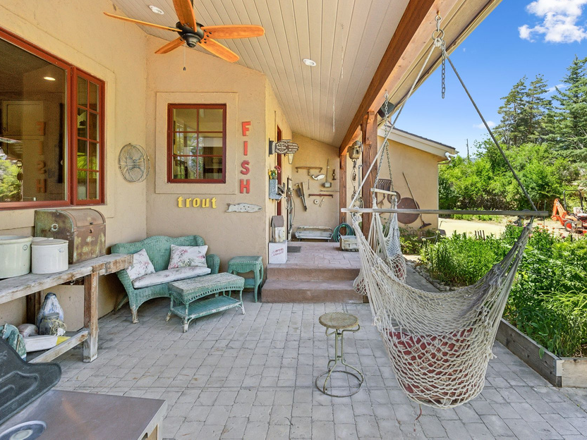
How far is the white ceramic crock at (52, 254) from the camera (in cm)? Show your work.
Edges: (31, 256), (68, 256)
Real span: about 27.2 cm
Apparent span = 68 - 31 = 37 px
Focal length: about 320 px
Depth = focal length * real span / apparent span = 320 * 27.2 / 37 = 235.2 cm
